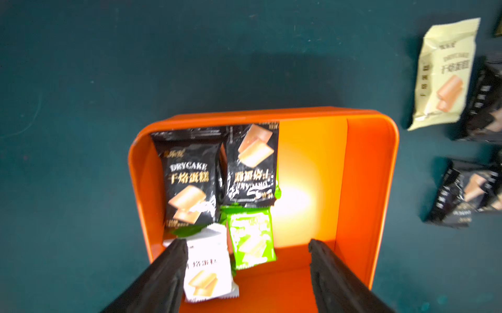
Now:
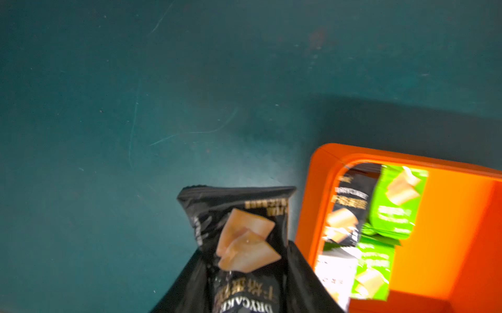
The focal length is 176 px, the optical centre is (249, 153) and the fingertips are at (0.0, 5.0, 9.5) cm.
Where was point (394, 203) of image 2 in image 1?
[249, 166]
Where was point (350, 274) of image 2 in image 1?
[221, 250]
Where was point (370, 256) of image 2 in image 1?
[248, 223]
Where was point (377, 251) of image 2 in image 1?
[252, 217]
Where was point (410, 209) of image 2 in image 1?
[269, 168]
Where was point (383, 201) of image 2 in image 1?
[237, 166]
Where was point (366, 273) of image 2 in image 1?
[249, 241]
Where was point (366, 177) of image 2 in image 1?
[204, 145]
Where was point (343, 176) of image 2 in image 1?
[175, 151]
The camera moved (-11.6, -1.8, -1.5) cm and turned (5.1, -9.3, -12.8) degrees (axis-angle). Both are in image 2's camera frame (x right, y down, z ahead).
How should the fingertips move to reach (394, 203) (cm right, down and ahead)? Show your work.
Same point in image 1: (249, 166)
Lens distortion: small
Without the rotation = (249, 166) rotated by (-5.1, 9.3, 12.8) degrees = (273, 185)
Disparity in x = 273 - 394 = -121 px
Pixels from centre = 273 - 249 = 24 px
Depth = (focal length * move right - pixels from centre * move ahead) / disparity = (176 * (-11.6) - 24 * (-1.5)) / (-121) = (-2041.6 - (-36)) / (-121) = -2005.6 / (-121) = 16.6 cm
Right of the camera: about 13.8 cm
Down from the camera: about 4.5 cm
From the fingertips = (right, down, depth) - fingertips = (13.8, 4.5, 16.6) - (0.0, 5.0, 9.5) = (13.8, -0.5, 7.1) cm
Between the fingers? no
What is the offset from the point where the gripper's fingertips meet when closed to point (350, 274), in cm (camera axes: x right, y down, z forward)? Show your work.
Same point in image 1: (221, 250)
Lens distortion: small
Without the rotation = (221, 250) rotated by (-5.1, 9.3, 12.8) degrees = (226, 263)
Disparity in x = 226 - 350 = -124 px
Pixels from centre = 226 - 249 = -23 px
Depth = (focal length * move right - pixels from centre * move ahead) / disparity = (176 * (-11.6) - (-23) * (-1.5)) / (-124) = (-2041.6 - 34.5) / (-124) = -2076.1 / (-124) = 16.7 cm
Right of the camera: about 9.6 cm
Down from the camera: about 10.8 cm
From the fingertips = (right, down, depth) - fingertips = (9.6, 10.8, 16.7) - (0.0, 5.0, 9.5) = (9.6, 5.8, 7.2) cm
Between the fingers? no
